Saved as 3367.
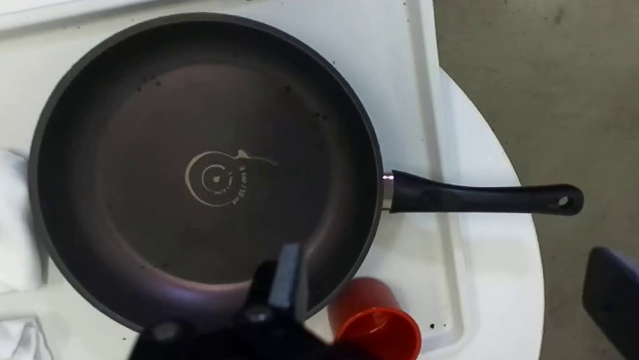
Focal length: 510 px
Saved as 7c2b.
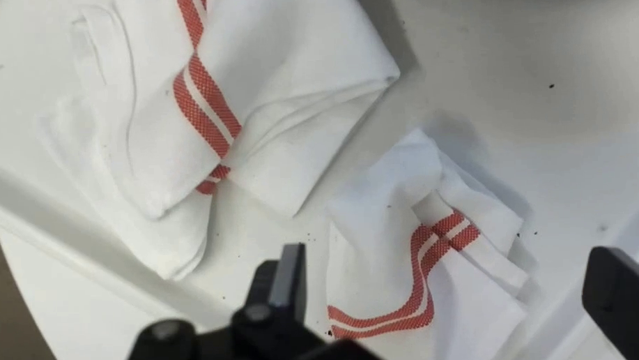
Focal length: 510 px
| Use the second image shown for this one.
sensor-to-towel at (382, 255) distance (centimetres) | 28.1 |
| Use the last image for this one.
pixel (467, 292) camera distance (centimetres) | 32.4 |
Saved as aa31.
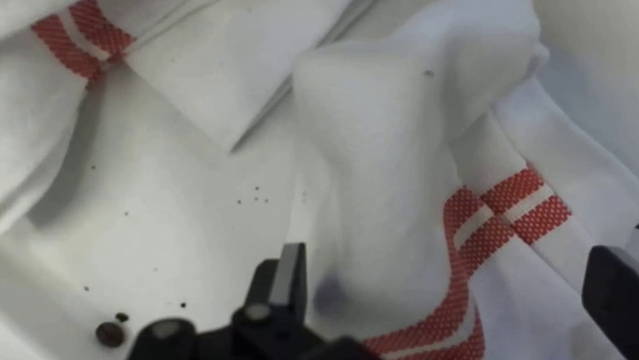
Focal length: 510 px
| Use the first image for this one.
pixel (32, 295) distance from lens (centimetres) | 53.0 |
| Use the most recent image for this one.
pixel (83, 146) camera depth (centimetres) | 19.9 |
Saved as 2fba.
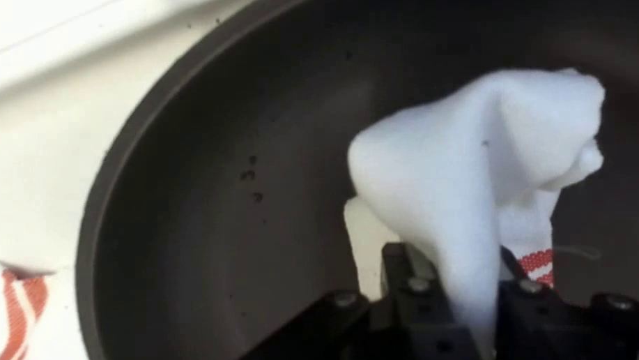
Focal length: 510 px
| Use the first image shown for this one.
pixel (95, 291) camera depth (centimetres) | 48.8 |
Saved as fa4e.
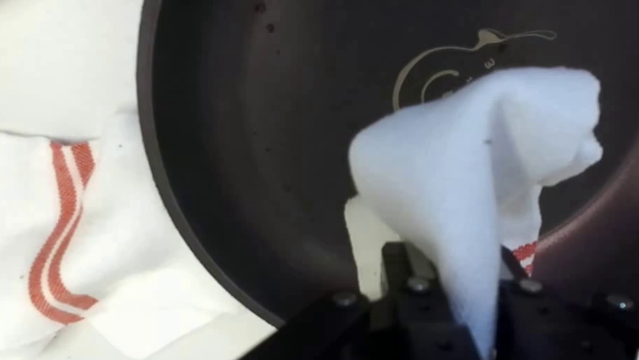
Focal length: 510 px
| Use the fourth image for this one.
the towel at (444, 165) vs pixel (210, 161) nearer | towel at (444, 165) |
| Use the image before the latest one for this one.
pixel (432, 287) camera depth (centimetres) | 12.6 |
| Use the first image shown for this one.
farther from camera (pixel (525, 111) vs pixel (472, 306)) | pixel (525, 111) |
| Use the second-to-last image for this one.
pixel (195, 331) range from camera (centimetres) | 24.3 |
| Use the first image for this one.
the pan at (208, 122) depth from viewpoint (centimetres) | 50.8 |
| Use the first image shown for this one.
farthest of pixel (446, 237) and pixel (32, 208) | pixel (446, 237) |
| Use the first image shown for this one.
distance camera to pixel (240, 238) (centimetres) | 53.9 |
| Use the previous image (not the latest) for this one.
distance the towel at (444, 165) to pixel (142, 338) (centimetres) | 16.5 |
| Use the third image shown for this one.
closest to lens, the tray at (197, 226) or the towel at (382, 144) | towel |
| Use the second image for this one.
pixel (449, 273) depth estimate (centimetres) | 32.6 |
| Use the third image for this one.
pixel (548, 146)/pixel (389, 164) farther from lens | pixel (548, 146) |
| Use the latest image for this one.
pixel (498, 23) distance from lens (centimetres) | 27.2 |
